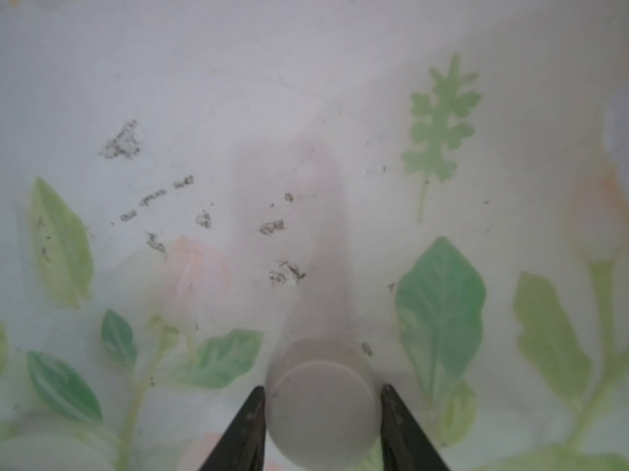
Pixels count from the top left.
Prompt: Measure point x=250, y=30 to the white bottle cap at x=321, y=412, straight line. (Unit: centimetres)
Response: 11.6 centimetres

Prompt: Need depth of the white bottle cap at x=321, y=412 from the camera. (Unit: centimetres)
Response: 8.2 centimetres

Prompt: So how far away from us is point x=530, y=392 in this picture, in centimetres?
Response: 8.8 centimetres

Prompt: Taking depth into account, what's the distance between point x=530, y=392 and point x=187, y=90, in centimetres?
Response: 15.2 centimetres

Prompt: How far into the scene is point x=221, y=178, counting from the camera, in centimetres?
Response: 9.2 centimetres

